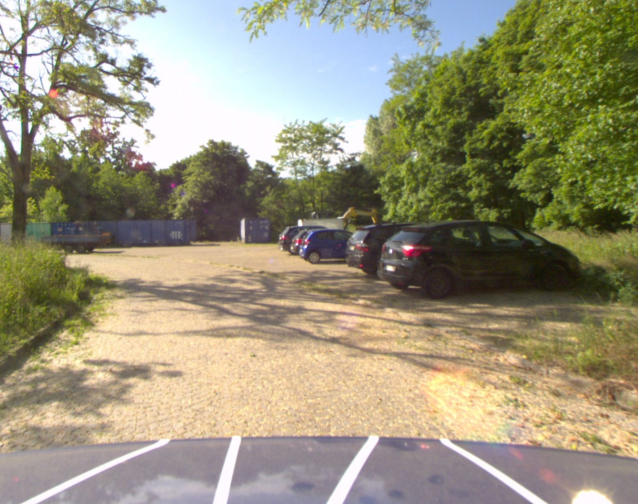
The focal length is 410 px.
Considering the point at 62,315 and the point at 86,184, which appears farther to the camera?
the point at 86,184

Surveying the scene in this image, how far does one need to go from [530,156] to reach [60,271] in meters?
23.1

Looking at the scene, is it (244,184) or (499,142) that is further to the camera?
(244,184)

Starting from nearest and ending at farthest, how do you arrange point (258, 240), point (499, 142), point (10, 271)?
point (10, 271) < point (499, 142) < point (258, 240)

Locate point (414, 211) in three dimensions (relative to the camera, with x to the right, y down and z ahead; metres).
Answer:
(7.02, -3.25, 34.37)

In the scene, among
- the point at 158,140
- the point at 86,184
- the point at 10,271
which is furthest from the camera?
the point at 86,184

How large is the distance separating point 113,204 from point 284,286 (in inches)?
2075

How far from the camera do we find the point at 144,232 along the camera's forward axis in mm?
37096

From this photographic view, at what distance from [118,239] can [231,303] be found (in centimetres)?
3281

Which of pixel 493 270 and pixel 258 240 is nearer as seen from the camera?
pixel 493 270

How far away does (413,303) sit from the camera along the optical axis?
30.9ft

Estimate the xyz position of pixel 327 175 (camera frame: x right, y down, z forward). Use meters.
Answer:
(0.42, -9.39, 50.66)

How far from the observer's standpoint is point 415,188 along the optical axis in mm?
37091

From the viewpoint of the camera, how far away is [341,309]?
8.65 metres

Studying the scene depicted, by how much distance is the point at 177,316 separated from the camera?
25.5 feet

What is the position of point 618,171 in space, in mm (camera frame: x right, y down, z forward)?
(9652, -2739, 15843)

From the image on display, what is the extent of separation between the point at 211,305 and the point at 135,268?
32.6 ft

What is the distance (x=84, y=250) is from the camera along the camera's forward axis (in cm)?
2874

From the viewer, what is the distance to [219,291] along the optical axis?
1091 cm

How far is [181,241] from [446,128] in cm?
2470

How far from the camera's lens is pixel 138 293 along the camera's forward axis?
34.6ft

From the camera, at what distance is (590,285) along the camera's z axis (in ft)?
31.7

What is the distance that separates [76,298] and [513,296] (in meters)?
9.79
